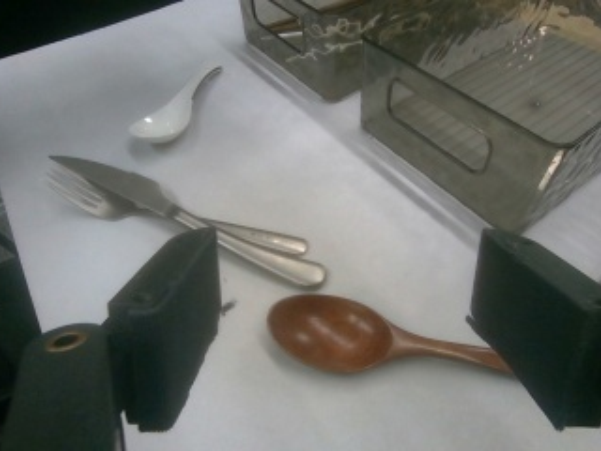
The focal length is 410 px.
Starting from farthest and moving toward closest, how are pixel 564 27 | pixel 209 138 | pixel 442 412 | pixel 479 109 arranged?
pixel 564 27, pixel 209 138, pixel 479 109, pixel 442 412

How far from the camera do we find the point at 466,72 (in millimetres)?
364

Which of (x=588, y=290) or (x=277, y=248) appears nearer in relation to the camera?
(x=588, y=290)

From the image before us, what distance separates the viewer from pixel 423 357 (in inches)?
8.40

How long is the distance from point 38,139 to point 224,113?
0.16 m

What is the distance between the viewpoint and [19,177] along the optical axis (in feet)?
1.07

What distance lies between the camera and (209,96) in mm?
375

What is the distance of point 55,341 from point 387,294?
7.71 inches

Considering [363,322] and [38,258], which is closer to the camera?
[363,322]

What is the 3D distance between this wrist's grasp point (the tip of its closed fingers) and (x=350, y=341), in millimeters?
105

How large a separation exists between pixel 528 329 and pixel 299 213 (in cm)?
20.8

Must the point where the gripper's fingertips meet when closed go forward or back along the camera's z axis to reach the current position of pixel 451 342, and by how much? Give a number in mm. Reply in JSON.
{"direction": "forward", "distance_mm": 95}

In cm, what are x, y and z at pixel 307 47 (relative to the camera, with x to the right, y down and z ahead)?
(0.6, -14.7, 33.7)

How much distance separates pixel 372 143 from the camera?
31.9 centimetres

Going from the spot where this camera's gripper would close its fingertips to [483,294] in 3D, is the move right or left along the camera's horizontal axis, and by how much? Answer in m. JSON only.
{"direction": "right", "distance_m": 0.032}

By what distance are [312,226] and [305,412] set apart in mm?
117

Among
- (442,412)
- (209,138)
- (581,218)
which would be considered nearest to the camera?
(442,412)

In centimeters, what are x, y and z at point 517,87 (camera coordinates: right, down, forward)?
(18.7, -11.9, 34.7)

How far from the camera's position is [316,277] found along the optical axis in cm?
24.4

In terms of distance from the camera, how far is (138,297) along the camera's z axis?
0.07 m

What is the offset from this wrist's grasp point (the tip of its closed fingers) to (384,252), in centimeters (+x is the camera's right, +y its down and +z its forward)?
(4.1, 1.0, 14.4)

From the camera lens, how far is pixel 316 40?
32.0cm

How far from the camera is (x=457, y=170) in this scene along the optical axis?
25.9 cm

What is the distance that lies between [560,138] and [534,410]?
0.21 m

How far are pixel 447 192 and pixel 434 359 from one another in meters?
0.12

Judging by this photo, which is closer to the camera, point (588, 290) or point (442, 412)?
point (588, 290)

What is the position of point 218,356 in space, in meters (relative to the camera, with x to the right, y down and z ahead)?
(-0.044, 0.071, 0.223)
